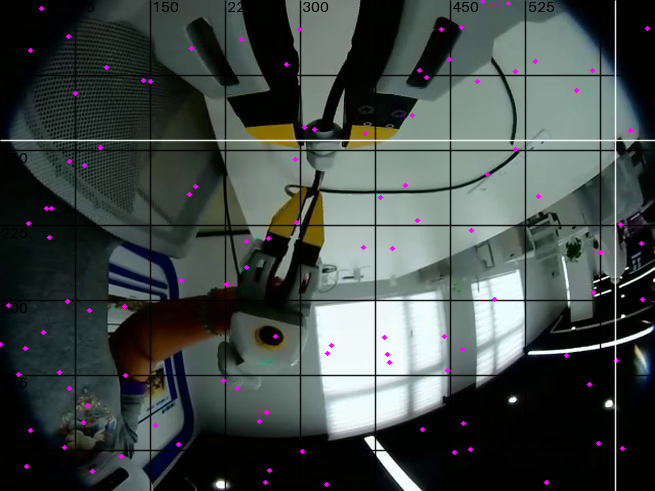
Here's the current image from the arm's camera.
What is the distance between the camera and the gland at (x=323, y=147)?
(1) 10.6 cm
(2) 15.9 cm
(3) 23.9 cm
1
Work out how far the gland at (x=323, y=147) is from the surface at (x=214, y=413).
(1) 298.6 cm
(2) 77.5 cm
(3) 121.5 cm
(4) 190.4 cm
1
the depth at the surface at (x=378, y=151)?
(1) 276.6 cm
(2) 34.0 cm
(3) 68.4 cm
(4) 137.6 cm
2
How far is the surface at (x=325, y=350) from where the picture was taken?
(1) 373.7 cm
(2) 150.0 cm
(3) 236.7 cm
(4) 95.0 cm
3
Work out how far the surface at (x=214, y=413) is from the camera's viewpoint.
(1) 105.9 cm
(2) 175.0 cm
2
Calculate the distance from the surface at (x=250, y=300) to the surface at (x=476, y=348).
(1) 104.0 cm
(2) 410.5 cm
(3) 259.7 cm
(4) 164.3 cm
2
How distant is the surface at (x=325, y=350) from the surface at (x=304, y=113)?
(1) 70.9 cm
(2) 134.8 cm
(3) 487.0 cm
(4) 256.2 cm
4
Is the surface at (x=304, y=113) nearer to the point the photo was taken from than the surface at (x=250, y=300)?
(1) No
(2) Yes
1
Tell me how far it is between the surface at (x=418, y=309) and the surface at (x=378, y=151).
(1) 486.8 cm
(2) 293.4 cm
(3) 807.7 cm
2
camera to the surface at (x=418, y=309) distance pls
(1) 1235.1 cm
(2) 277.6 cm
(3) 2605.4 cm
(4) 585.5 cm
2
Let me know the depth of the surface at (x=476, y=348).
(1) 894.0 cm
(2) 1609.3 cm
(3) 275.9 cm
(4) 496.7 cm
3
